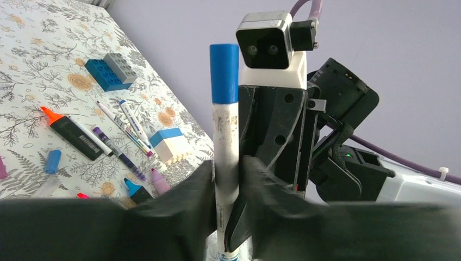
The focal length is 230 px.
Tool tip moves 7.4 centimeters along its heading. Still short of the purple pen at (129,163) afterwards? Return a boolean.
True
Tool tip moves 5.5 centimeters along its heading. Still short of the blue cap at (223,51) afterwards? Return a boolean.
False
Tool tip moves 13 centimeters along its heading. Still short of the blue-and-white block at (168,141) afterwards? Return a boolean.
True
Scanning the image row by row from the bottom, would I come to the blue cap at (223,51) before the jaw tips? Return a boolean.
False
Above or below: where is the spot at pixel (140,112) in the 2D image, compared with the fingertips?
Above
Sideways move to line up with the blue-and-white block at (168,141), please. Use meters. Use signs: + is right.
-0.119
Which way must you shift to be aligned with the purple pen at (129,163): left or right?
left
